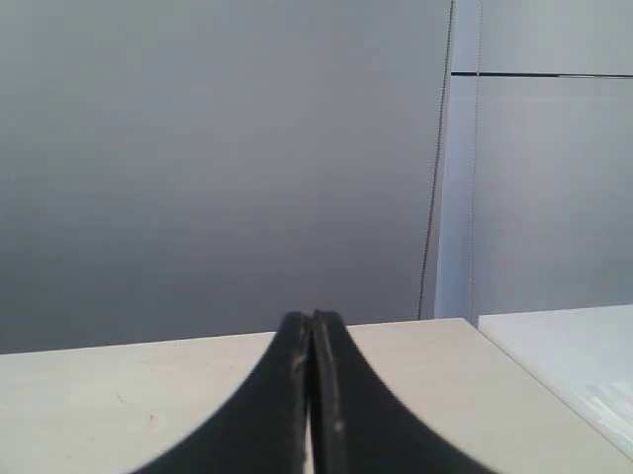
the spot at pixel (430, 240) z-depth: 40 in
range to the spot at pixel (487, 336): 28 in
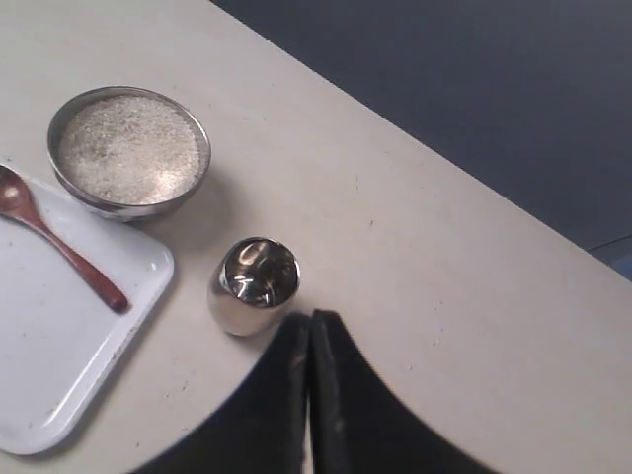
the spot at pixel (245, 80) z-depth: 25 in
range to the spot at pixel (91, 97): 18 in
